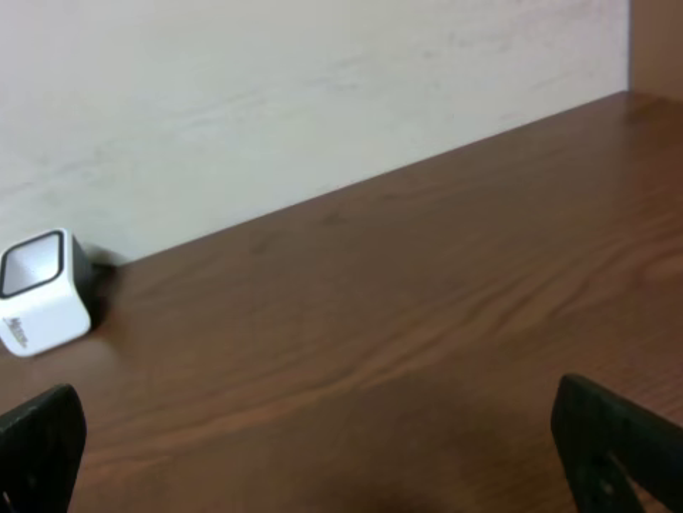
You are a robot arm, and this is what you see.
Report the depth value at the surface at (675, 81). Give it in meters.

0.598 m.

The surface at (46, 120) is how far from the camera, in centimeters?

The camera is 51.5 cm from the surface at (46, 120).

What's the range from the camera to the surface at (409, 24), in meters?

Maybe 0.564 m.

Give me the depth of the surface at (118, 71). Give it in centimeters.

I'd estimate 51.1 cm.

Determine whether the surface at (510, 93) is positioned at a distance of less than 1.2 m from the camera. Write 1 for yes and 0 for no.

1

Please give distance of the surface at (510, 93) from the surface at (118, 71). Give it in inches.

Estimated: 19.5 in.

